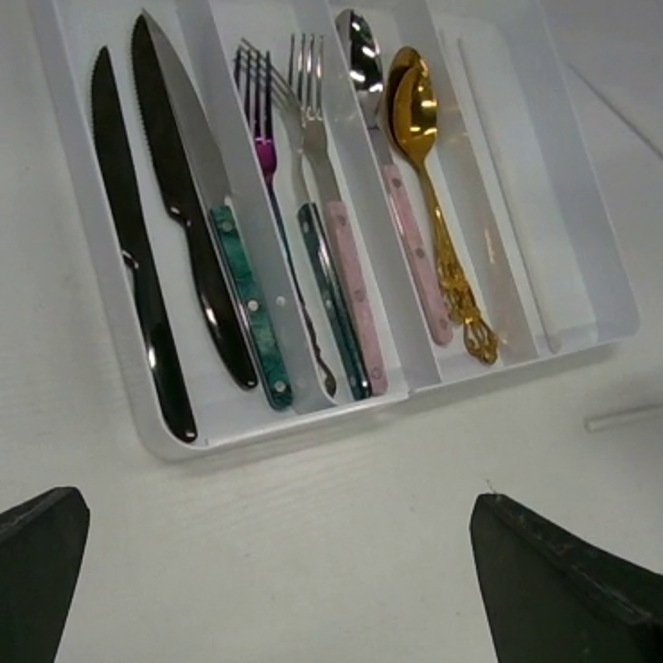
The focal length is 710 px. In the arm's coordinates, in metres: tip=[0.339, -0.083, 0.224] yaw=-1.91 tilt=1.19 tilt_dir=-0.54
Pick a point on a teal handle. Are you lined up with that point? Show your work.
Teal handle: pixel (263, 338)
Going straight down, the gripper lands at: (95, 561)
Gap right in the image ≈ 0.076 m
Gap up in the image ≈ 0.120 m
Image right, in the arm's axes = (cos(yaw), sin(yaw)) = (cos(-1.91), sin(-1.91)) = (-0.333, -0.943)
Image up, in the arm's axes = (-sin(yaw), cos(yaw)) = (0.943, -0.333)
Move = gap right × image right + gap up × image up = 0.076 × (-0.333, -0.943) + 0.120 × (0.943, -0.333) = (0.088, -0.112) m
New position = tip + move = (0.339, -0.083) + (0.088, -0.112) = (0.427, -0.195) m
Distance to move = √(0.088² + (-0.112)²) = 0.142 m
Lined up (within 0.02 m)? 0.142 ≥ 0.02, so no
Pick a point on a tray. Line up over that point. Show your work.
Tray: pixel (511, 164)
Going straight down, the gripper lands at: (95, 561)
Gap right in the image ≈ 0.263 m
Gap up in the image ≈ 0.286 m
Image right, in the arm's axes = (cos(yaw), sin(yaw)) = (cos(-1.91), sin(-1.91)) = (-0.333, -0.943)
Image up, in the arm's axes = (-sin(yaw), cos(yaw)) = (0.943, -0.333)
Move = gap right × image right + gap up × image up = 0.263 × (-0.333, -0.943) + 0.286 × (0.943, -0.333) = (0.182, -0.343) m
New position = tip + move = (0.339, -0.083) + (0.182, -0.343) = (0.521, -0.426) m
Distance to move = √(0.182² + (-0.343)²) = 0.388 m
Lined up before the move (within 0.02 m)? 0.388 ≥ 0.02, so no
